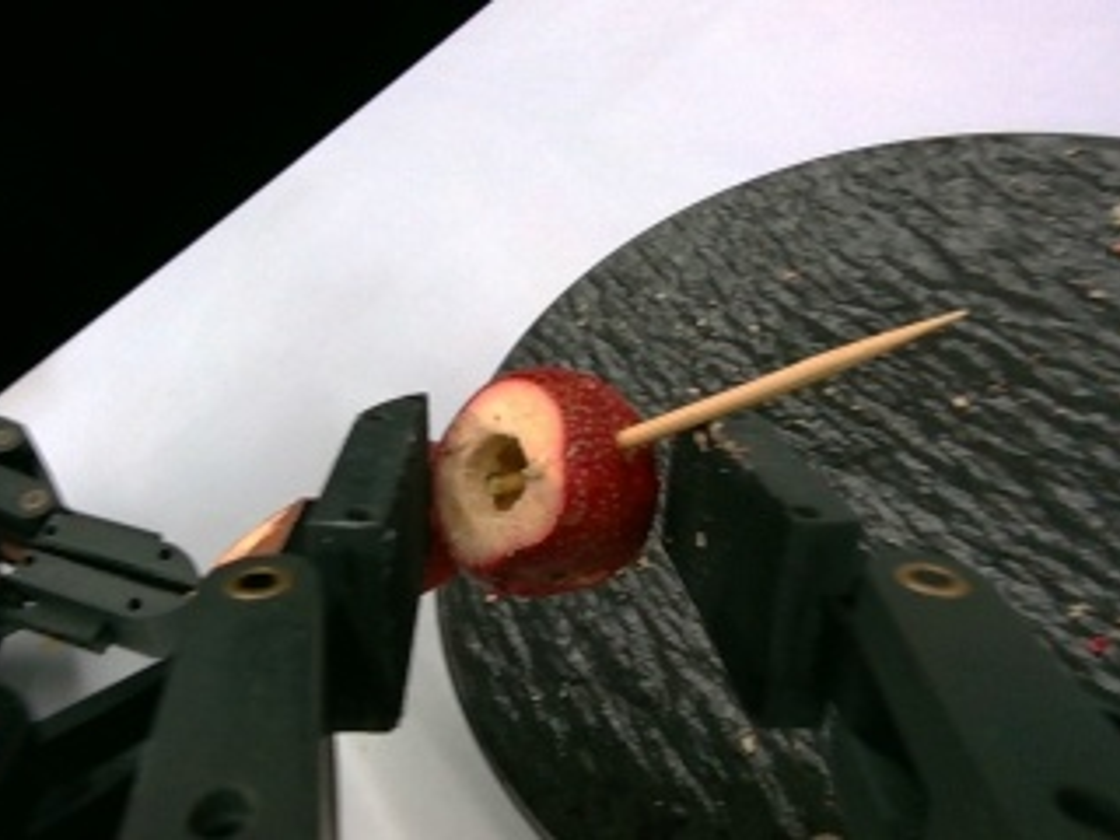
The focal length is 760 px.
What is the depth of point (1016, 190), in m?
0.192
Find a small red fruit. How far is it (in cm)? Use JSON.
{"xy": [540, 491], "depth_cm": 9.4}
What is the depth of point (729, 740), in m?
0.149
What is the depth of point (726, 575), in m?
0.086
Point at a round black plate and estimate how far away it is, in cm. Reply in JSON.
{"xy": [1020, 446], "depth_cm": 16.0}
